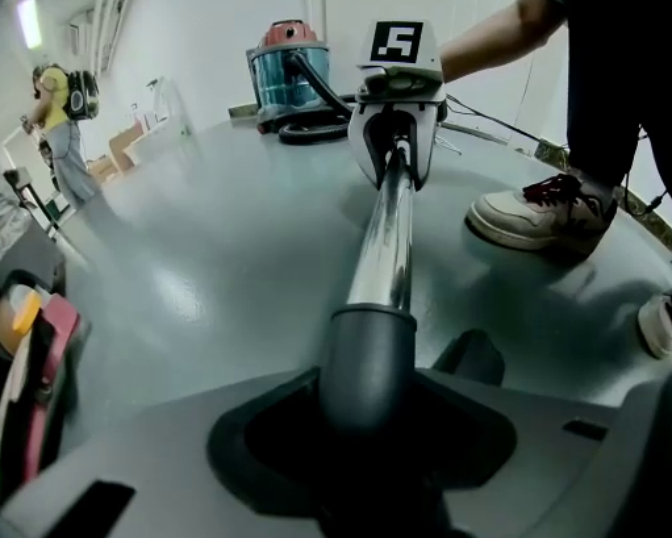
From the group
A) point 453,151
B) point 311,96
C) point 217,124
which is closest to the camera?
point 453,151

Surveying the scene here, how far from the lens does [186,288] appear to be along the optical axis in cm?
23.0

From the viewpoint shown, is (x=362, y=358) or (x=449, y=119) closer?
(x=362, y=358)

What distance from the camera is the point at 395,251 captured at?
10.9cm

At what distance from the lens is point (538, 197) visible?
0.633ft

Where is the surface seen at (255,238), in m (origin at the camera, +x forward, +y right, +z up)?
(0.276, -0.114, 0.043)

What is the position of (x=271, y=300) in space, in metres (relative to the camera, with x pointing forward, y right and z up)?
(0.206, -0.068, -0.033)

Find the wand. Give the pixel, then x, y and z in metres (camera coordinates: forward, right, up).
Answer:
(387, 233), at (0.118, 0.031, 0.022)

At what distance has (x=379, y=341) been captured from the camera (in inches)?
3.16

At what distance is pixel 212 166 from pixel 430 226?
642 mm

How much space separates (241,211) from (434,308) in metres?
0.33

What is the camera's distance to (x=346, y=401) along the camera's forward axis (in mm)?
70

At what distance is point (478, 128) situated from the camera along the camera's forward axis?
66.2cm

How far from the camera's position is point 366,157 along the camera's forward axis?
0.21 metres

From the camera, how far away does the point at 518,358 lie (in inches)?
5.22

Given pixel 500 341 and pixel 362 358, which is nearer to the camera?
pixel 362 358

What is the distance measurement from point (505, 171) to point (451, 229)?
0.42 metres

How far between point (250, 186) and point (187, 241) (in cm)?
17.4
